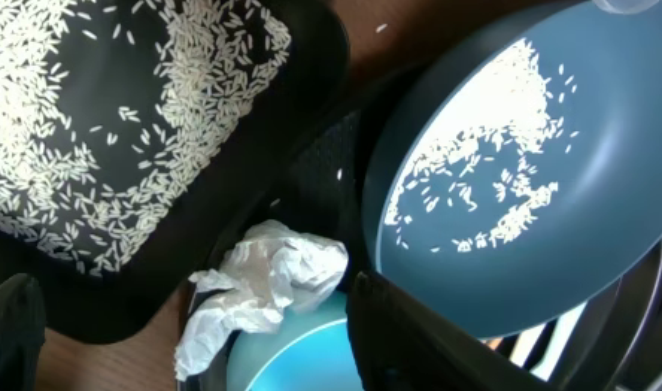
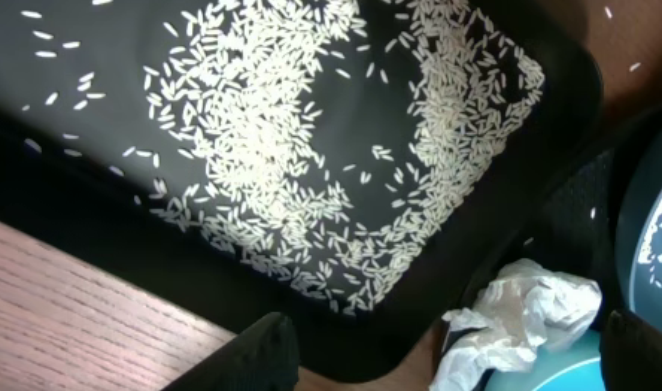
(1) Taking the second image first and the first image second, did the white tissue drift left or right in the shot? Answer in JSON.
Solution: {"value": "left"}
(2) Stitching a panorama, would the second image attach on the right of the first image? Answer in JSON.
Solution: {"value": "no"}
